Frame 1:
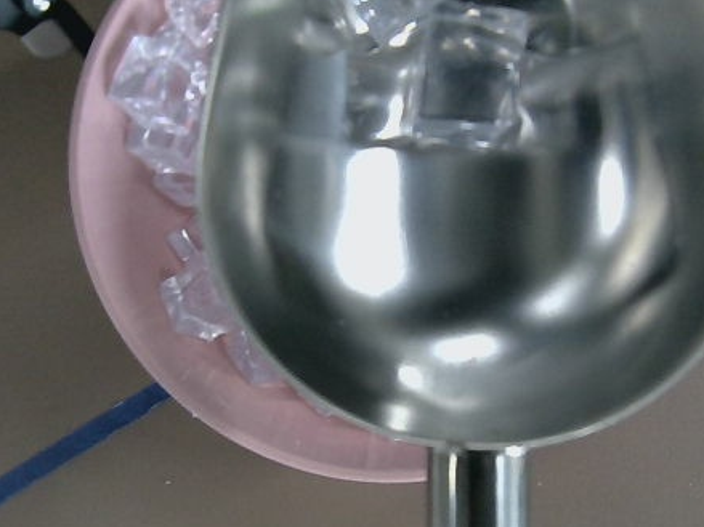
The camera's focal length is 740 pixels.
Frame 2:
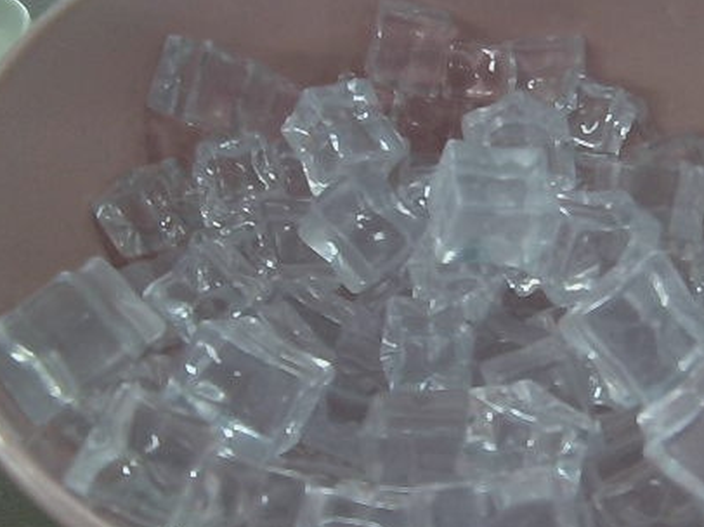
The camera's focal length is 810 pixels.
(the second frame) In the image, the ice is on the left.
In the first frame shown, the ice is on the right.
